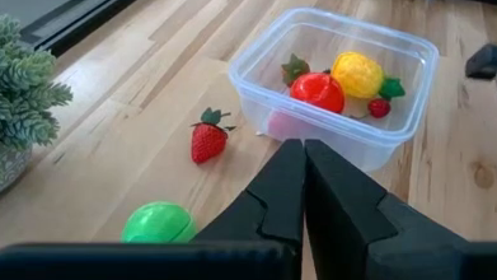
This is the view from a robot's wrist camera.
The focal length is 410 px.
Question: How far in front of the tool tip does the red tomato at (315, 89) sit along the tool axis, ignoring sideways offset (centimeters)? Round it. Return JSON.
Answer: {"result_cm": 27}

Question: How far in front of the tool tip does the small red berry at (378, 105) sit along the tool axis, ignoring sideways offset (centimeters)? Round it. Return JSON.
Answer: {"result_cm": 30}

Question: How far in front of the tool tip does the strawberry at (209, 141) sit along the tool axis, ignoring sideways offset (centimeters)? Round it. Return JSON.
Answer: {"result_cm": 23}

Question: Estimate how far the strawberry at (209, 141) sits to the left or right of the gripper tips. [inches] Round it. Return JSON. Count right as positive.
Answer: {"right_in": -3}

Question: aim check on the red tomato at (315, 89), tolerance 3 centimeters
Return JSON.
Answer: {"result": false}

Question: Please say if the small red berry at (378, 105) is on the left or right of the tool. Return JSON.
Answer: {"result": "right"}

